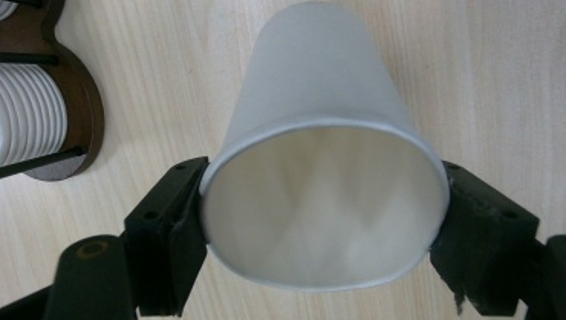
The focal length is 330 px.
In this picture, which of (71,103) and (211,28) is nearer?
(211,28)

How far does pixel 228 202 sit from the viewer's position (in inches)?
3.17

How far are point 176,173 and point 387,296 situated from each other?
18.8cm

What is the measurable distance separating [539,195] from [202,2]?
22.4cm

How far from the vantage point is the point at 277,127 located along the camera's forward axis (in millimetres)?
60

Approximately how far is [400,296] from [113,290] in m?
0.20

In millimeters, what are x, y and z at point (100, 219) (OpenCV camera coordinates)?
(-146, 48, 266)

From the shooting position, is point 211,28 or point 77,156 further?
point 77,156

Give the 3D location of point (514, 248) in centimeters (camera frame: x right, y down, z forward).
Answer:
(4.3, 1.6, 6.1)

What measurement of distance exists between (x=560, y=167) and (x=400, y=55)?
0.341 ft

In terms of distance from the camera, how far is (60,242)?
284 mm

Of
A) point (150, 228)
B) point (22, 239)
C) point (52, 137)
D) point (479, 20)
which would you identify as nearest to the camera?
point (150, 228)

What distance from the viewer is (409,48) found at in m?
0.18

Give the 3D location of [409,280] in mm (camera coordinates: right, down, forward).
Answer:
(81, 77, 212)

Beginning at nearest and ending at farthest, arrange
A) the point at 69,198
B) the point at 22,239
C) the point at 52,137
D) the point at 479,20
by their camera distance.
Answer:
the point at 479,20
the point at 52,137
the point at 69,198
the point at 22,239

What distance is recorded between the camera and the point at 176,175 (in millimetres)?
79

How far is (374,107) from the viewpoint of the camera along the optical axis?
0.07 metres

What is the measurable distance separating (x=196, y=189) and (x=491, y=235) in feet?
0.20

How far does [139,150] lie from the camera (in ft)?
0.79

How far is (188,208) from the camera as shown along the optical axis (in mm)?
72

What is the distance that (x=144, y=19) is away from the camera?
0.21 m

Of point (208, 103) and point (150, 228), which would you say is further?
point (208, 103)

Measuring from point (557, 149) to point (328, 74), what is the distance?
167 millimetres
